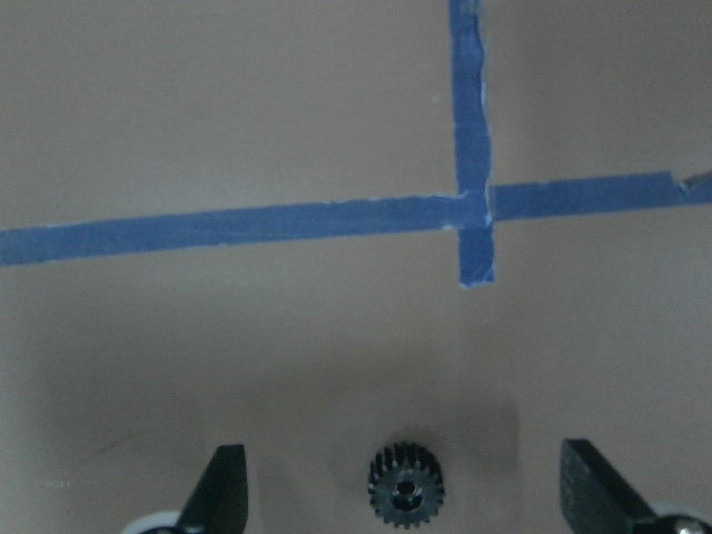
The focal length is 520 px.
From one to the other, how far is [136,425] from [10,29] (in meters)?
0.115

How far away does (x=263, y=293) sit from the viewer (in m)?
0.148

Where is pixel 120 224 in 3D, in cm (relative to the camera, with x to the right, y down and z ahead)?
(-6.7, -1.3, 14.5)

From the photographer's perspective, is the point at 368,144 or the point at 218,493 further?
the point at 368,144

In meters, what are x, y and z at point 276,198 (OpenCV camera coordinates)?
(-0.023, -0.020, 0.144)

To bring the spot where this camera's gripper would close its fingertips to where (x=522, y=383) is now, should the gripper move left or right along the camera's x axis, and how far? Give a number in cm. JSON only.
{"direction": "right", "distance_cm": 3.6}

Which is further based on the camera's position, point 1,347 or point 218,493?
point 1,347

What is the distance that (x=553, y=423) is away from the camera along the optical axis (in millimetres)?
154

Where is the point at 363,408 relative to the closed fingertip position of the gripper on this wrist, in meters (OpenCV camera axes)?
(-0.011, -0.016, -0.007)

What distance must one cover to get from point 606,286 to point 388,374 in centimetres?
6.7

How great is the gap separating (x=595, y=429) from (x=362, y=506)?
0.243ft

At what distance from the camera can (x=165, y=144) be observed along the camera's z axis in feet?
0.464

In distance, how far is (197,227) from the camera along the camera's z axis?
0.475 feet

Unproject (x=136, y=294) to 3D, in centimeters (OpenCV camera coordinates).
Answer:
(-6.4, 0.7, 14.8)

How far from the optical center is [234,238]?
145mm

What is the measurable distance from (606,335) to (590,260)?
0.074 ft

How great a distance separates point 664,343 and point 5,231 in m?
0.192

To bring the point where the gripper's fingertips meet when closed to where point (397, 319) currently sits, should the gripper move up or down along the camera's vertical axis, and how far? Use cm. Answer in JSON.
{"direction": "up", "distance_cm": 4.3}

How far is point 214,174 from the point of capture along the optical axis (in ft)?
0.468

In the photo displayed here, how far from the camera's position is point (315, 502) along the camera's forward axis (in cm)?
15.8

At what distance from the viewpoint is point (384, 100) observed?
13.9 centimetres

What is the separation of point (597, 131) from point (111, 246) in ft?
0.454

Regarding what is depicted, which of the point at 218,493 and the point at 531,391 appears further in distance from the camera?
the point at 531,391

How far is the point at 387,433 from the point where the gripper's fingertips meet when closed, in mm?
11

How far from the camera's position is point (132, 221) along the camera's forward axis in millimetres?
145
